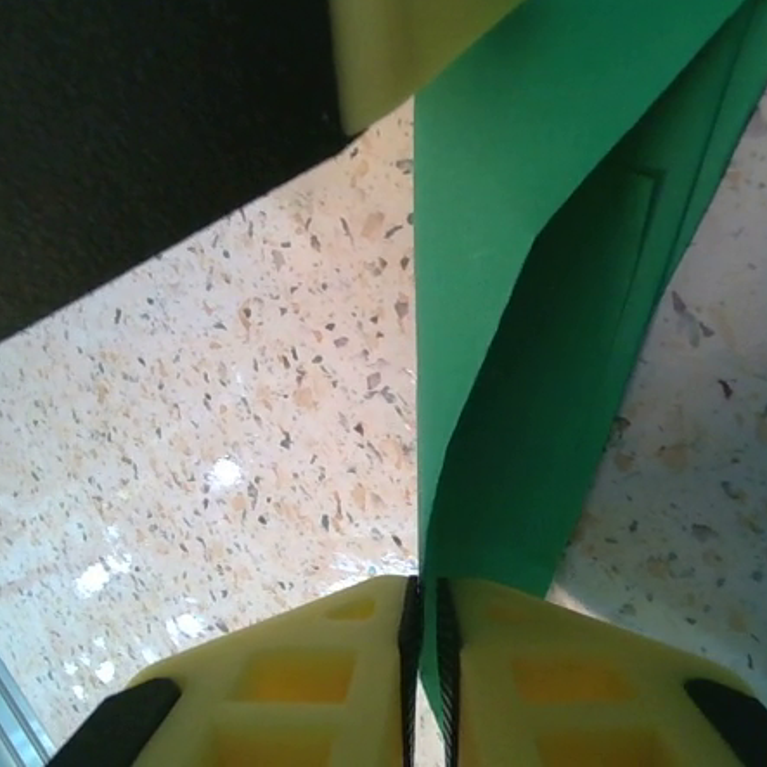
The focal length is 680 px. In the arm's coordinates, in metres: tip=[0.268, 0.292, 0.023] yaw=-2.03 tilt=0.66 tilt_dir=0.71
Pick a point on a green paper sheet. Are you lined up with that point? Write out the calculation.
Green paper sheet: pixel (579, 135)
Spot straight below the gripper: (465, 579)
Offset right in the image ~ 0.015 m
Offset up in the image ~ 0.062 m
Image right, in the arm's axes = (cos(yaw), sin(yaw)) = (cos(-2.03), sin(-2.03)) = (-0.443, -0.896)
Image up, in the arm's axes = (-sin(yaw), cos(yaw)) = (0.896, -0.443)
Move = offset right * image right + offset up * image up = 0.015 * (-0.443, -0.896) + 0.062 * (0.896, -0.443) = (0.049, -0.041) m
New position = tip + move = (0.268, 0.292) + (0.049, -0.041) = (0.317, 0.251) m
Distance to move = sqrt(0.049**2 + (-0.041)**2) = 0.064 m
Lined up (within 0.02 m)? 0.064 >= 0.02, so no
